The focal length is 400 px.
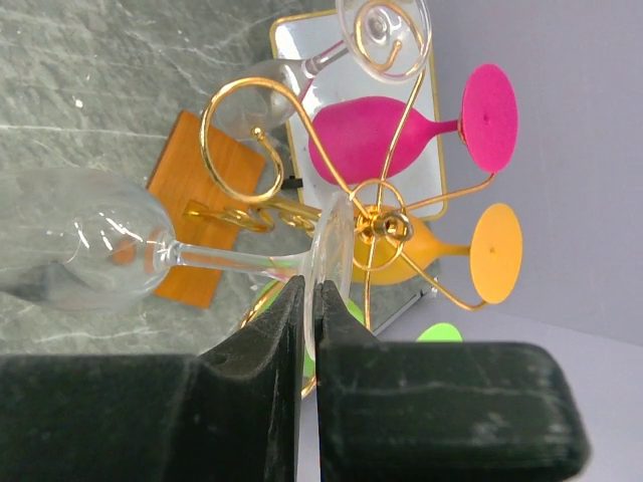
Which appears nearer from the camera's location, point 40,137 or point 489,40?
point 40,137

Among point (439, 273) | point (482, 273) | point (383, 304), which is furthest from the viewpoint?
point (439, 273)

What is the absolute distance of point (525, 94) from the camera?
1.770 ft

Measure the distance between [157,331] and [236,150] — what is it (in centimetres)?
24.4

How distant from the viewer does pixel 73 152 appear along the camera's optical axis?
41.0 cm

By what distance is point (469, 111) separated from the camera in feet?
0.874

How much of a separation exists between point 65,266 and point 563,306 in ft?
2.214

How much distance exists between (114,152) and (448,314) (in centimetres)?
62.5

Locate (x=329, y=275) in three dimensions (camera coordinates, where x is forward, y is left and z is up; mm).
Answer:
(165, 0, -16)

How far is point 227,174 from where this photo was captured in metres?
0.496

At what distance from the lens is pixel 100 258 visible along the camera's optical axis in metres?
0.168

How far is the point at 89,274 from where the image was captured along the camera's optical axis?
0.168 meters

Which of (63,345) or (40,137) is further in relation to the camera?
(63,345)

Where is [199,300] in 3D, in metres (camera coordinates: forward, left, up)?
(0.485, 0.159, -0.077)

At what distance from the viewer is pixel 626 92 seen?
1.495ft

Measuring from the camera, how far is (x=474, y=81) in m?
0.267

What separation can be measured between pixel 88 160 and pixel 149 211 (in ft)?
0.979
